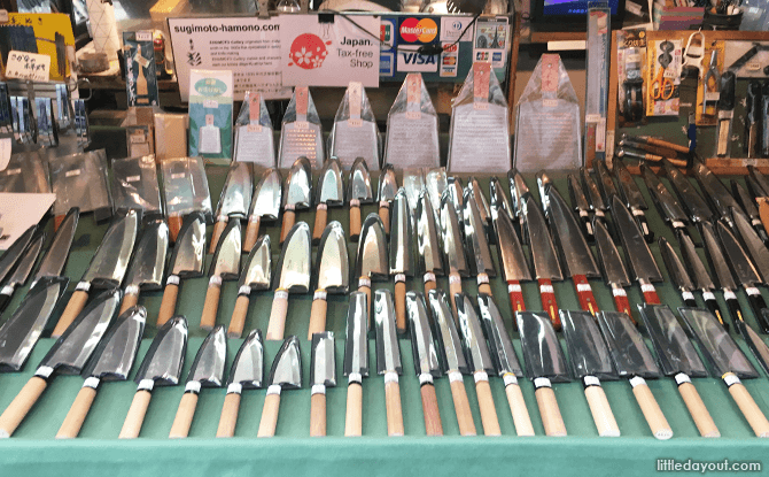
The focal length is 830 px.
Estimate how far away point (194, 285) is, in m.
1.70
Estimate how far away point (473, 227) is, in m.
1.81
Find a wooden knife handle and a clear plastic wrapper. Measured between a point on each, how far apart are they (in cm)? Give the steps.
Wooden knife handle: at (651, 409), depth ≈ 135.6 cm
Clear plastic wrapper: at (548, 120), depth ≈ 217.1 cm
Offset in the image plane ≈ 58.6 cm
Depth offset = 217.1 - 135.6 = 81.5 cm
Straight-line distance = √(offset in the image plane² + depth offset²) = √(58.6² + 81.5²) = 100.4 cm
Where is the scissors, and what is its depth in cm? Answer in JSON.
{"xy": [660, 79], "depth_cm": 219.0}
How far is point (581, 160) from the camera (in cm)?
218.4
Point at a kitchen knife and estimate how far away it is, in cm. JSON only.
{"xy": [388, 359], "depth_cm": 146.5}
